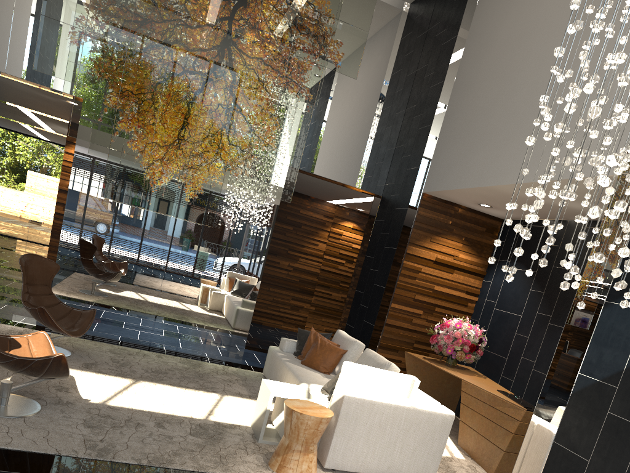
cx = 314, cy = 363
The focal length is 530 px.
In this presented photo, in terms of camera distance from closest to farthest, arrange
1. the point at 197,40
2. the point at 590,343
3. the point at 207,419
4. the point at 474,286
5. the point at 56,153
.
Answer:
the point at 590,343
the point at 207,419
the point at 197,40
the point at 474,286
the point at 56,153

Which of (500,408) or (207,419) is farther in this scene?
(500,408)

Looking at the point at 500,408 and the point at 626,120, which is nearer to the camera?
the point at 626,120

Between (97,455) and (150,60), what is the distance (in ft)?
16.0

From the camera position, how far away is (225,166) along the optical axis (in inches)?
261

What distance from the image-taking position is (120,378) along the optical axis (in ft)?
17.1

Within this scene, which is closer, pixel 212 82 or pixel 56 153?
pixel 212 82

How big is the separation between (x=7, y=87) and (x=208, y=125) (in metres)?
3.45

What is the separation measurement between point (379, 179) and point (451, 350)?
10.4ft

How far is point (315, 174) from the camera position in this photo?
789cm

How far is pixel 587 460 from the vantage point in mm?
3785

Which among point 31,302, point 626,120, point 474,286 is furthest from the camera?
point 474,286

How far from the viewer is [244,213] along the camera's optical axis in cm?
774

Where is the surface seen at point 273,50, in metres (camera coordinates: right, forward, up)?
(-0.50, 6.45, 3.81)

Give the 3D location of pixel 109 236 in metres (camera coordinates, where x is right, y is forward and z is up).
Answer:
(-2.84, 7.32, 1.76)

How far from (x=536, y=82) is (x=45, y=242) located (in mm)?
14141

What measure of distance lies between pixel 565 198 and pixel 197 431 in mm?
3255

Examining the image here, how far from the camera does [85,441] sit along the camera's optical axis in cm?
367

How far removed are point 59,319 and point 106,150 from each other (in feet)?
9.33

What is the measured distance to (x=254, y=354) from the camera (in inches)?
318

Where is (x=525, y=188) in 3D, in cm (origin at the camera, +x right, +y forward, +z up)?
(208, 525, 173)

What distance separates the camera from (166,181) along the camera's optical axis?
6.50 m

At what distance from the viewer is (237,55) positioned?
20.9 feet
